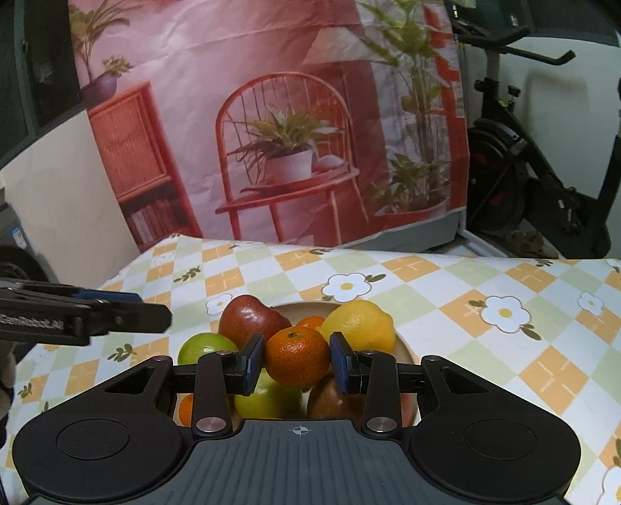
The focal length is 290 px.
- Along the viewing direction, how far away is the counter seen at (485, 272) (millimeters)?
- That's 289 millimeters.
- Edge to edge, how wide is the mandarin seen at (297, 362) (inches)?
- Somewhere near 1.2 inches.
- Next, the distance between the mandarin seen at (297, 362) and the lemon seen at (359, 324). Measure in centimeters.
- The distance is about 8.2 centimeters.
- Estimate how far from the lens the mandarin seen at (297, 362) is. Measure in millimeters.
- The mandarin seen at (297, 362) sits about 125 millimeters away.
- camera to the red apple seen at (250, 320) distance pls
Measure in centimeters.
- The depth is 22.0 centimeters.
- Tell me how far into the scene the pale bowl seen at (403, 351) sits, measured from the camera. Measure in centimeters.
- 19.9 centimeters, roughly.
